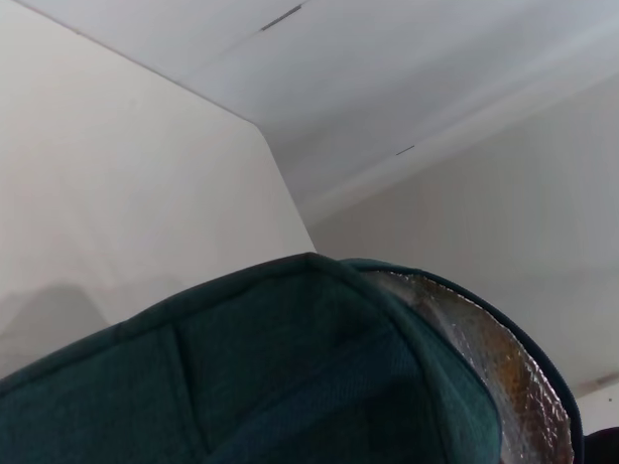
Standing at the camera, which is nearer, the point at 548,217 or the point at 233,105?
the point at 233,105

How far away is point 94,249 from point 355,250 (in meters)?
1.168

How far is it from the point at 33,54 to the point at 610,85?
4.319 ft

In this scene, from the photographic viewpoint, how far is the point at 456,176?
57.41 inches

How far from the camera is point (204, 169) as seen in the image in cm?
57.7

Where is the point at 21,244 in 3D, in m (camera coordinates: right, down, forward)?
(-0.148, 0.006, 0.318)

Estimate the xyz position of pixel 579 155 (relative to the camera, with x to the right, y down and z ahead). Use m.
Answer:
(0.610, -0.174, 1.408)

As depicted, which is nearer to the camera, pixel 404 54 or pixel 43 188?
pixel 43 188

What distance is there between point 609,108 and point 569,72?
25.4cm

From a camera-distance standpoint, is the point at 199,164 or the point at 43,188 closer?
the point at 43,188

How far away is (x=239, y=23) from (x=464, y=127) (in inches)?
31.64

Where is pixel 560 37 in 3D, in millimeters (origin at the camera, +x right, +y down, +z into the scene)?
(389, -303, 969)

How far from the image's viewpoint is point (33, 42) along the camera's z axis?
405mm

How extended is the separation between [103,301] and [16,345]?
7.5cm

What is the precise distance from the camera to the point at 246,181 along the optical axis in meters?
0.671

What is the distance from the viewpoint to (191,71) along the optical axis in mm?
594

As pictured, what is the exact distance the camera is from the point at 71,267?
0.346m

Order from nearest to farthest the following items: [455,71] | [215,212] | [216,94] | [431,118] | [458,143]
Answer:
[215,212] → [216,94] → [455,71] → [431,118] → [458,143]

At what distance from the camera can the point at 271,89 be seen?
708mm

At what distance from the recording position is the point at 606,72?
4.368 feet

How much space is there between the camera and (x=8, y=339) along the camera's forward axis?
0.934 feet

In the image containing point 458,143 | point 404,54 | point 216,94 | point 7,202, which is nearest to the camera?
point 7,202

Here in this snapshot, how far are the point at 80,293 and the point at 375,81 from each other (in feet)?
1.878
